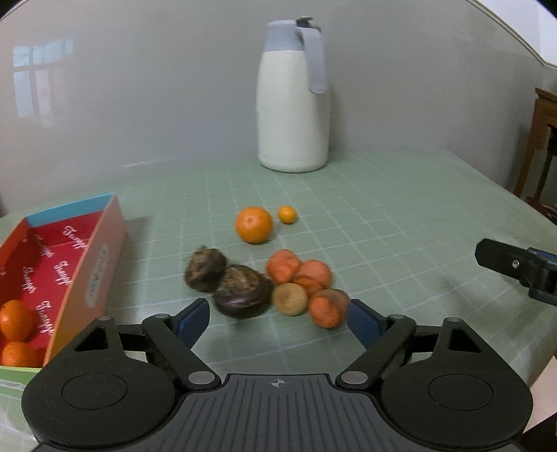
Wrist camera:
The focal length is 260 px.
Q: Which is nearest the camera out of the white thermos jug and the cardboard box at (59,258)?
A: the cardboard box
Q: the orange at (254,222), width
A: 3.9 cm
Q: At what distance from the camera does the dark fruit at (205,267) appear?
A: 20.6 cm
